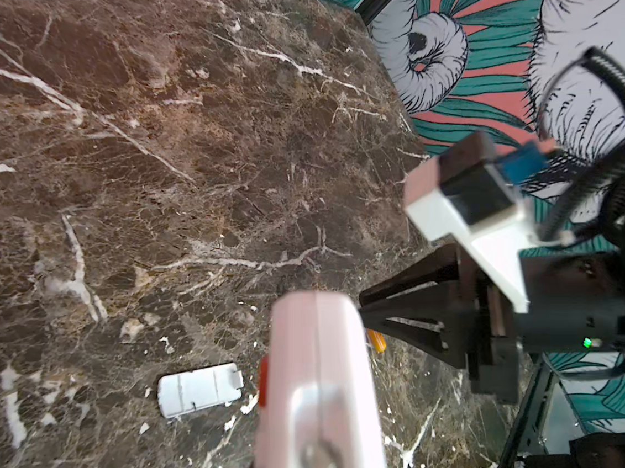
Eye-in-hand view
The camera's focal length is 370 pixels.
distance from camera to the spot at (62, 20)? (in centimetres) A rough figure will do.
Around 31 cm
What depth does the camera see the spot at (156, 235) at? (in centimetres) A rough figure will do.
Around 28 cm
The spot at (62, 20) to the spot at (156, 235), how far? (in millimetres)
Around 180 mm
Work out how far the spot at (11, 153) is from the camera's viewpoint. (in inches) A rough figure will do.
Around 9 in
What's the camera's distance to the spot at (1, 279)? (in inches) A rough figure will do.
Around 8 in
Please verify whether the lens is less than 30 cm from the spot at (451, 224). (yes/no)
Yes
